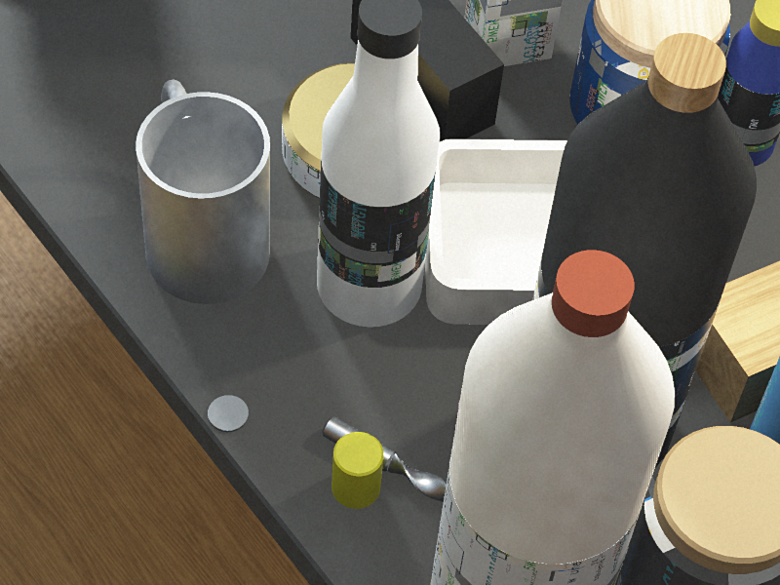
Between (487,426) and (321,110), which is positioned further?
(321,110)

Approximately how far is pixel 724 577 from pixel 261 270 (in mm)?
342

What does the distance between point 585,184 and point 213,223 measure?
0.834ft

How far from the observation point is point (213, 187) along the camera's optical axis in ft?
3.732

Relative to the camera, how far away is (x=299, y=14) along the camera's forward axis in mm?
1237

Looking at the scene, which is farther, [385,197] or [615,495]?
[385,197]

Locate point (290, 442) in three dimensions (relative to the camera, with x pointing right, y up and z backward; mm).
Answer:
(-54, -80, -1070)

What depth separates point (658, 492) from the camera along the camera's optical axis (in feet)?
2.990

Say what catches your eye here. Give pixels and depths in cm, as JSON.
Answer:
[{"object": "cylinder", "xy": [357, 470], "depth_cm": 101.9}, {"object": "bottle", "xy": [555, 436], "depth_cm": 79.4}]

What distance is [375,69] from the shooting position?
952mm

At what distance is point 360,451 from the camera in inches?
40.37

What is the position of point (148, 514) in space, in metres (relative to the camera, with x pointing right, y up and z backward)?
(-0.247, -0.227, -2.036)

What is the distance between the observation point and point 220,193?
3.392 ft

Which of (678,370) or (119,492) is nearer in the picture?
(678,370)

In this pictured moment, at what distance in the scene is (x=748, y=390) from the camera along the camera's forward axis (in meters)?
1.066

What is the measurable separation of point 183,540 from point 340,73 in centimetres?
95.3

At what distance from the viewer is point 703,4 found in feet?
3.701
